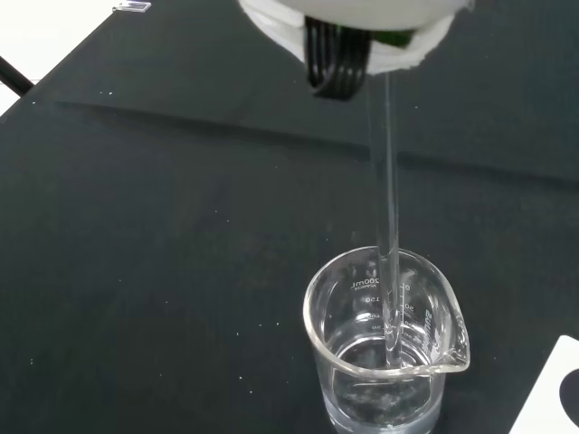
Input: what is distance between the spot at pixel [84, 62] and the spot at pixel [103, 369]
Answer in cm. Round it. Spell it out.
Output: Thirty-eight centimetres.
Input: What distance is the spot at pixel [103, 369] from the camera at (cm)? Round it. Spell it out.
Output: Thirty-five centimetres.
Input: The spot at pixel [541, 344] and the spot at pixel [136, 276]: which one is nearer to the camera?
Output: The spot at pixel [541, 344].
Input: How far does the camera sit from the spot at pixel [562, 375] (cm)? Round it. Spell it out.
Output: Thirty-one centimetres.
Input: Between the spot at pixel [352, 405] and the spot at pixel [84, 62], what's closest to the camera?
Output: The spot at pixel [352, 405].
Input: Can you tell how far the spot at pixel [483, 75] is from the camera (cm)? Round it. Spell it out.
Output: Forty-nine centimetres.
